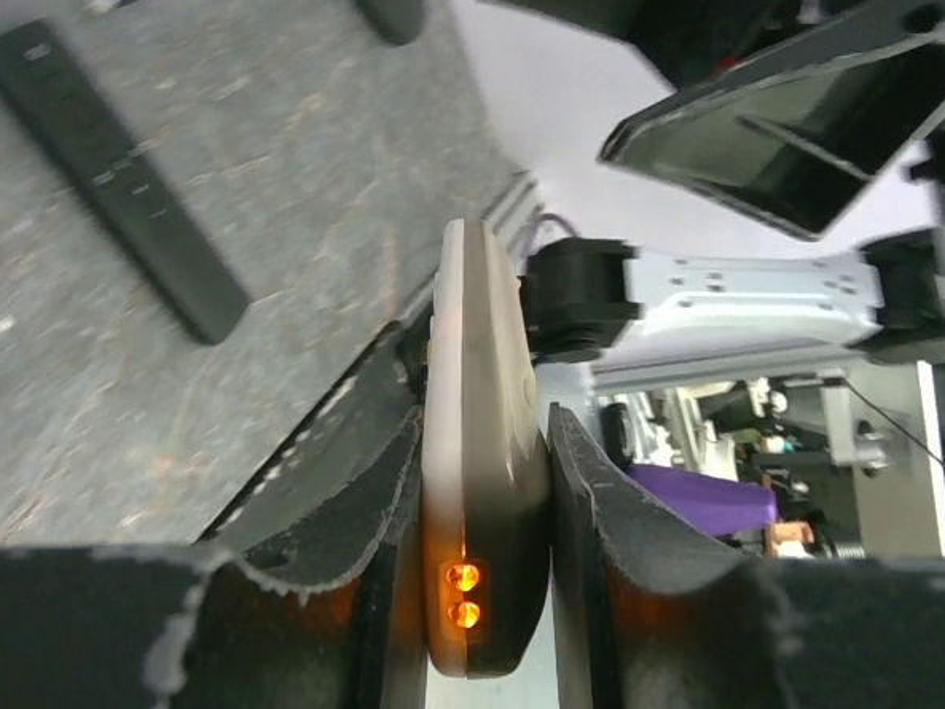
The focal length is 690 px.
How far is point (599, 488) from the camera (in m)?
0.096
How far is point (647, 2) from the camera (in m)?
0.251
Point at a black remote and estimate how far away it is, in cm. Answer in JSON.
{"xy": [26, 62], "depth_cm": 26.1}
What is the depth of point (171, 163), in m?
0.334
